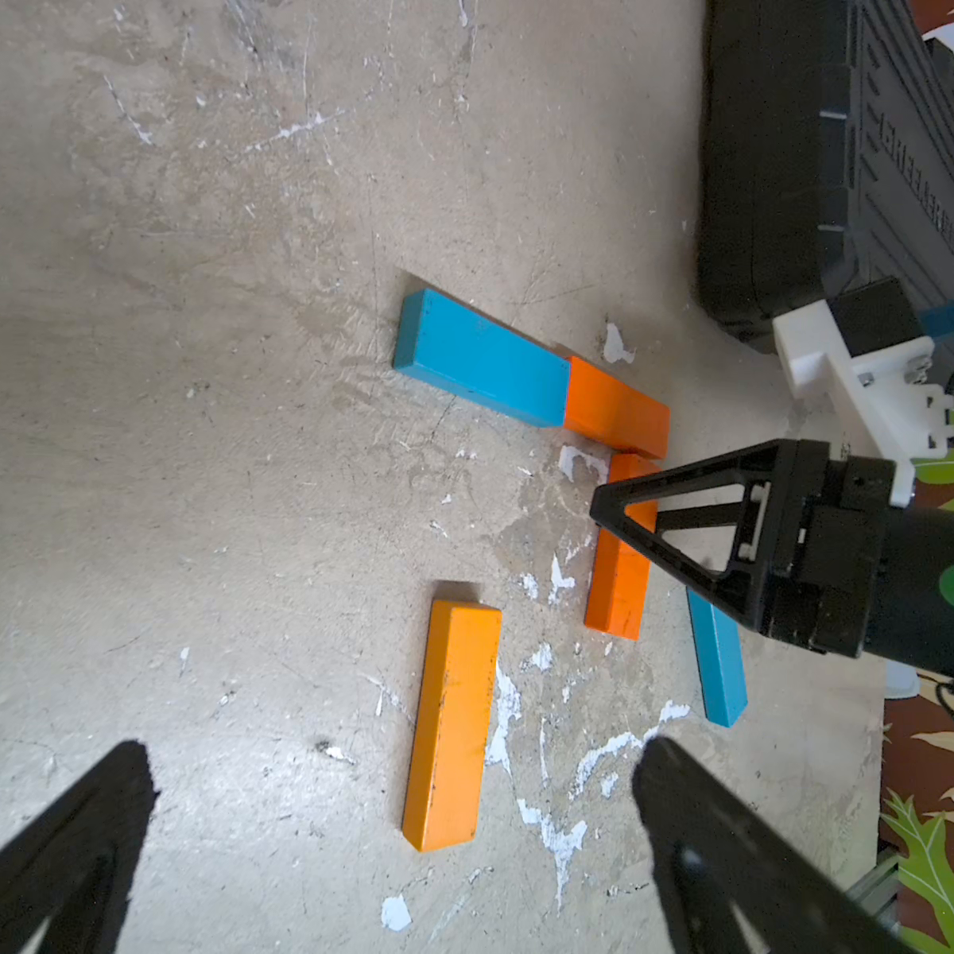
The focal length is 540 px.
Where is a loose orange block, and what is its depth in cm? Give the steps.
Pixel: (454, 726)
Edges: (416, 718), (490, 727)
Span in the image = √((490 − 416)² + (727 − 718)²) = 75 px
Actual span ≈ 3.2 cm
Distance = focal length × actual span ÷ span in the image = 540 × 3.2 ÷ 75 = 23.0 cm
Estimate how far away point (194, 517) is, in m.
0.169
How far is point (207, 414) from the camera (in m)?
0.171
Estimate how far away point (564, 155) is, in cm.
27.5
